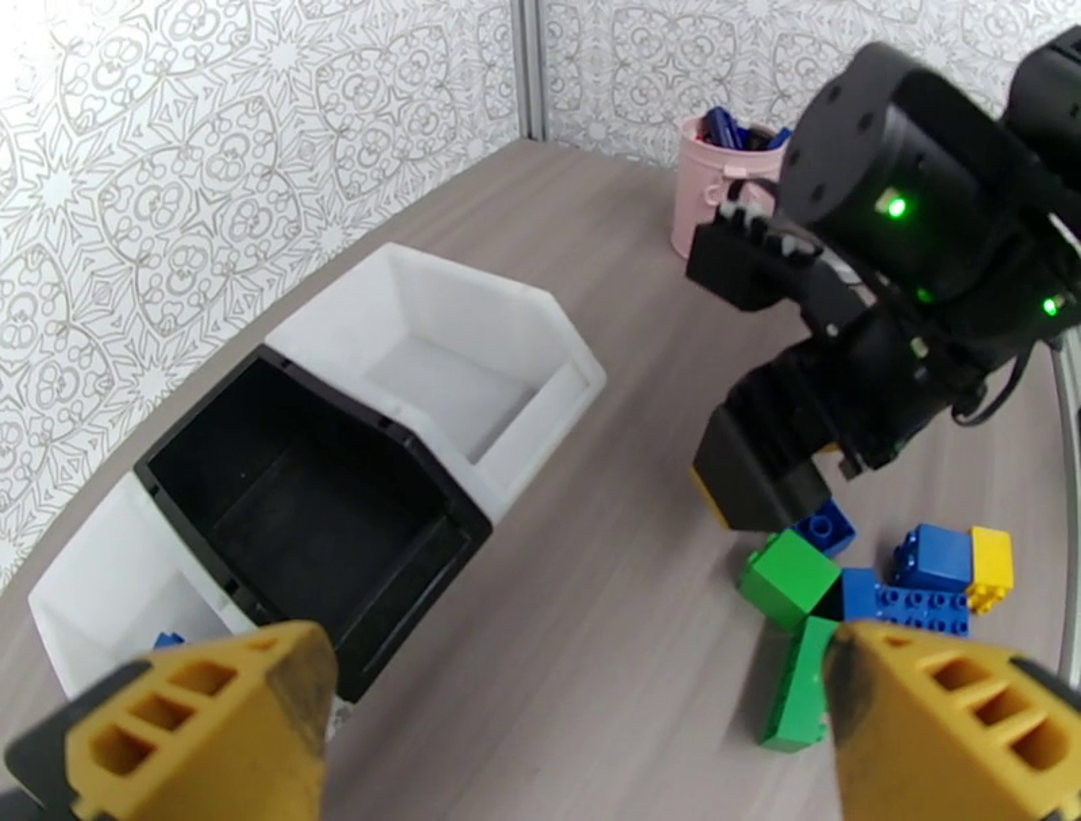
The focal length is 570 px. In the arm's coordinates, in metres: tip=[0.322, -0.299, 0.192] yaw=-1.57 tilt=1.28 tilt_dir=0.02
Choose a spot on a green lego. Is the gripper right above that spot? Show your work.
Green lego: pixel (785, 577)
Going straight down, the gripper lands at: (586, 776)
Error right in the picture ≈ 0.100 m
Error up in the picture ≈ 0.087 m
Picture right, in the arm's axes = (cos(yaw), sin(yaw)) = (cos(-1.57), sin(-1.57)) = (0.001, -1.000)
Picture up, in the arm's axes = (-sin(yaw), cos(yaw)) = (1.000, 0.001)
Move = error right × picture right + error up × picture up = 0.100 × (0.001, -1.000) + 0.087 × (1.000, 0.001) = (0.087, -0.100) m
Goal = tip + move = (0.322, -0.299) + (0.087, -0.100) = (0.409, -0.399) m
Length of the move = √(0.087² + (-0.100)²) = 0.133 m
Lined up (within 0.02 m)? 0.133 ≥ 0.02, so no
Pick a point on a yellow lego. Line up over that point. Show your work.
Yellow lego: pixel (992, 554)
Going straight down, the gripper lands at: (586, 776)
Error right in the picture ≈ 0.238 m
Error up in the picture ≈ 0.077 m
Picture right, in the arm's axes = (cos(yaw), sin(yaw)) = (cos(-1.57), sin(-1.57)) = (0.001, -1.000)
Picture up, in the arm's axes = (-sin(yaw), cos(yaw)) = (1.000, 0.001)
Move = error right × picture right + error up × picture up = 0.238 × (0.001, -1.000) + 0.077 × (1.000, 0.001) = (0.077, -0.238) m
Goal = tip + move = (0.322, -0.299) + (0.077, -0.238) = (0.399, -0.537) m
Length of the move = √(0.077² + (-0.238)²) = 0.250 m
Lined up already (within 0.02 m)? 0.250 ≥ 0.02, so no
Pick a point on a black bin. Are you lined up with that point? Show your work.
Black bin: pixel (312, 505)
Going straight down, the gripper lands at: (586, 776)
Error right in the picture ≈ -0.168 m
Error up in the picture ≈ 0.153 m
Picture right, in the arm's axes = (cos(yaw), sin(yaw)) = (cos(-1.57), sin(-1.57)) = (0.001, -1.000)
Picture up, in the arm's axes = (-sin(yaw), cos(yaw)) = (1.000, 0.001)
Move = error right × picture right + error up × picture up = -0.168 × (0.001, -1.000) + 0.153 × (1.000, 0.001) = (0.153, 0.168) m
Goal = tip + move = (0.322, -0.299) + (0.153, 0.168) = (0.475, -0.131) m
Length of the move = √(0.153² + 0.168²) = 0.227 m
Lined up (within 0.02 m)? 0.227 ≥ 0.02, so no
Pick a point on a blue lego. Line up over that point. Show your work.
Blue lego: pixel (933, 559)
Going straight down, the gripper lands at: (586, 776)
Error right in the picture ≈ 0.191 m
Error up in the picture ≈ 0.082 m
Picture right, in the arm's axes = (cos(yaw), sin(yaw)) = (cos(-1.57), sin(-1.57)) = (0.001, -1.000)
Picture up, in the arm's axes = (-sin(yaw), cos(yaw)) = (1.000, 0.001)
Move = error right × picture right + error up × picture up = 0.191 × (0.001, -1.000) + 0.082 × (1.000, 0.001) = (0.082, -0.191) m
Goal = tip + move = (0.322, -0.299) + (0.082, -0.191) = (0.404, -0.490) m
Length of the move = √(0.082² + (-0.191)²) = 0.208 m
Lined up already (within 0.02 m)? 0.208 ≥ 0.02, so no
